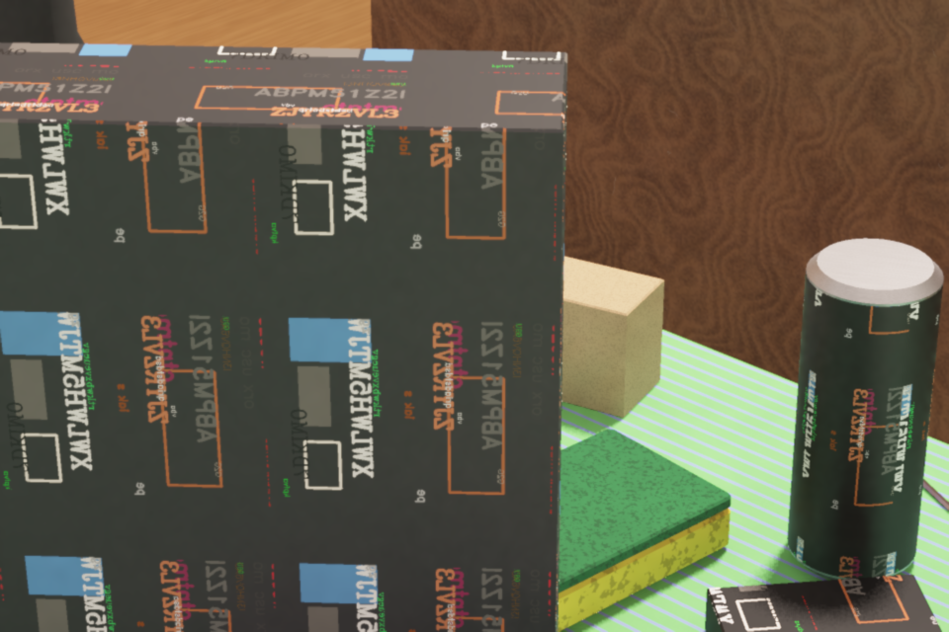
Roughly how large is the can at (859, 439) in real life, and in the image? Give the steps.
Physical span ≈ 13.8 cm
Edges: (847, 577), (878, 239)
Apparent span = √((878 − 847)² + (577 − 239)²) = 339 px
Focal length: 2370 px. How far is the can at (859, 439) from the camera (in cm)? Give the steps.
Distance from the camera = focal length × physical span ÷ apparent span = 2370 × 13.8 ÷ 339 = 96.5 cm
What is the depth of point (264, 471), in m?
0.713
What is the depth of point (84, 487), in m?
0.719
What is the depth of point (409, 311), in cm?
68.5
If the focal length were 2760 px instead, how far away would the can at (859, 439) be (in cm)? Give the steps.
Distance from the camera = focal length × physical span ÷ apparent span = 2760 × 13.8 ÷ 339 = 112.4 cm
